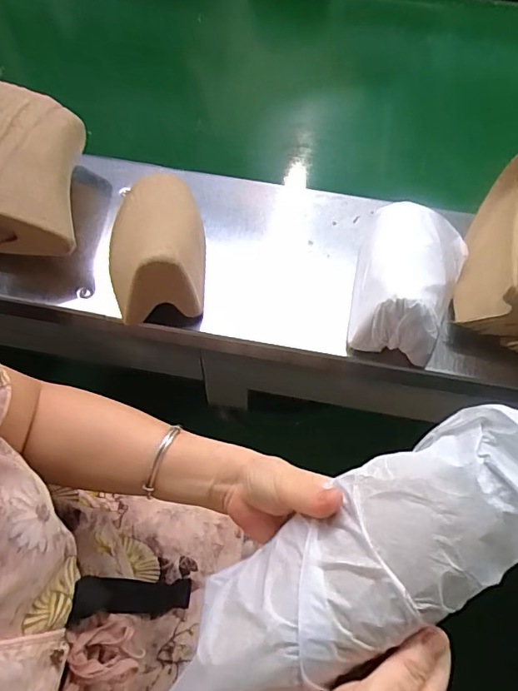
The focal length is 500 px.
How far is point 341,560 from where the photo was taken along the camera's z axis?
0.992 feet

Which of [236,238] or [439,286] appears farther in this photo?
[236,238]

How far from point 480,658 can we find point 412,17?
1.291 m

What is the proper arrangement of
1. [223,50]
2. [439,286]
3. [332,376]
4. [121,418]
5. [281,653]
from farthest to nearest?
[223,50] → [332,376] → [439,286] → [121,418] → [281,653]

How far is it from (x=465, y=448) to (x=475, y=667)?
0.982 metres

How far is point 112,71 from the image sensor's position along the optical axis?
1.145m

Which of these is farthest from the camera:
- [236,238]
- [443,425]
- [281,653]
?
[236,238]

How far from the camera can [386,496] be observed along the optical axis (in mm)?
308

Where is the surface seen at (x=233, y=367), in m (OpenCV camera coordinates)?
(-0.051, 0.045, 1.006)

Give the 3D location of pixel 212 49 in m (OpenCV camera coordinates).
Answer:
(-0.099, -0.631, 1.060)

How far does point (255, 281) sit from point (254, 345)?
0.124 metres

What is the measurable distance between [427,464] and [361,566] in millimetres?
72

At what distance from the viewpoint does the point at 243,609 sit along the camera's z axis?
30.9 cm

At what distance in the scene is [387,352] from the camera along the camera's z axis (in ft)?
1.710

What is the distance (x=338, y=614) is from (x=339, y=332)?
1.289ft

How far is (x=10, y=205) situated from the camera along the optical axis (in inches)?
20.01

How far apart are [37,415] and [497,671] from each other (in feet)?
3.513

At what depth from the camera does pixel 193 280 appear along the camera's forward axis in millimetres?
521

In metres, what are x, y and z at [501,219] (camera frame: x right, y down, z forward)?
(0.281, -0.146, 0.576)

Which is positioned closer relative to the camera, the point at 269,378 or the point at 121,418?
the point at 121,418

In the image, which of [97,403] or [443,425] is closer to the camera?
[443,425]

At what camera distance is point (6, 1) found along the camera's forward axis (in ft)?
3.566

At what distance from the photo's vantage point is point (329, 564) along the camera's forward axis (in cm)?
30.5
